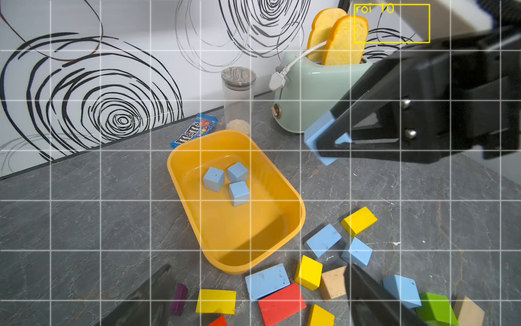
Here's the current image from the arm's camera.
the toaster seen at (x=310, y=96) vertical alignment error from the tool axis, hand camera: up 0.031 m
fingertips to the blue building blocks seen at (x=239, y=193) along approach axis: 0.208 m
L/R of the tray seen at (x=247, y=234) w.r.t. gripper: left
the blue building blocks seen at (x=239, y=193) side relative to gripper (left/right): left
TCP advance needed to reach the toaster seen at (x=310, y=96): 0.371 m
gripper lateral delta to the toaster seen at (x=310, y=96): right 0.116 m
